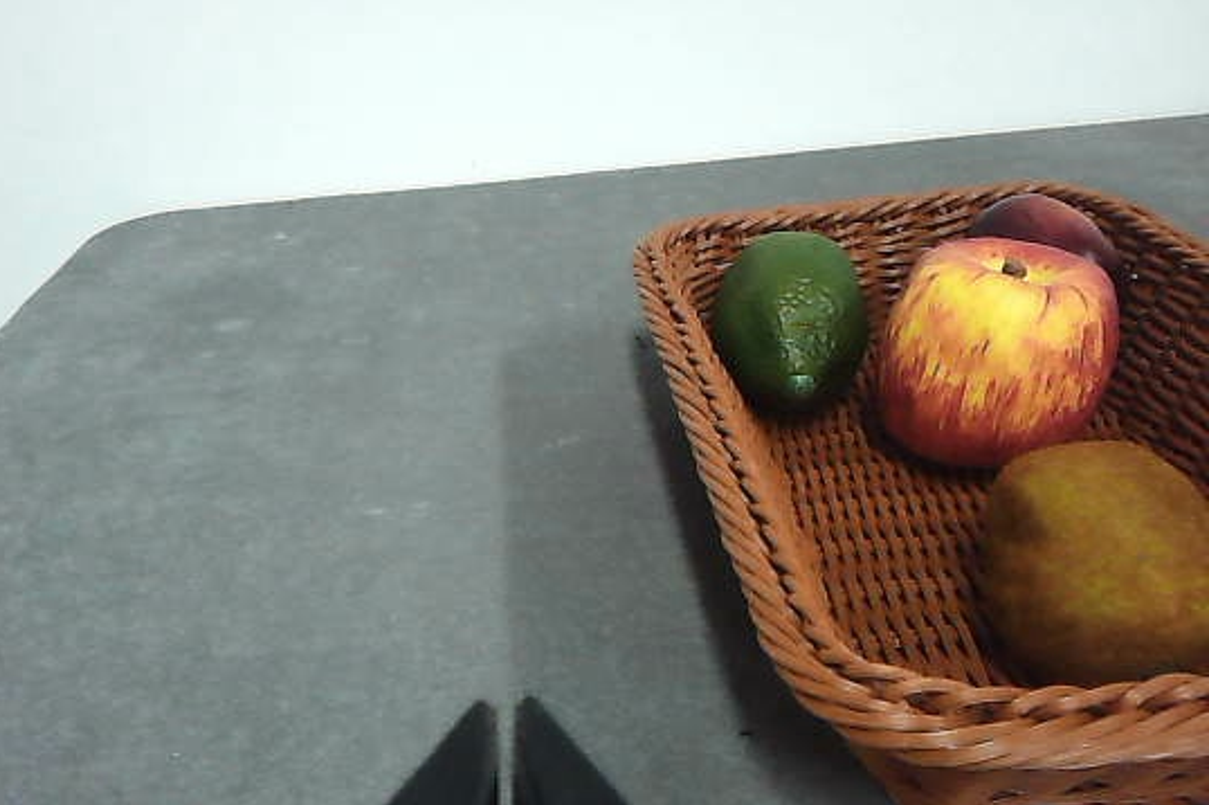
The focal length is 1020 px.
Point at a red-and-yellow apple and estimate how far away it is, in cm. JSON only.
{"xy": [1001, 331], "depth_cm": 30.3}
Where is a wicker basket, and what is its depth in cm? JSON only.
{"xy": [846, 534], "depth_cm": 32.2}
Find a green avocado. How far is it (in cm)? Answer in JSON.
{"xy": [787, 320], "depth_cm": 35.6}
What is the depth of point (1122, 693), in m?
0.190
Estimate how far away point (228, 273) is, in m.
0.603
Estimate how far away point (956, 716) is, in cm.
19.2
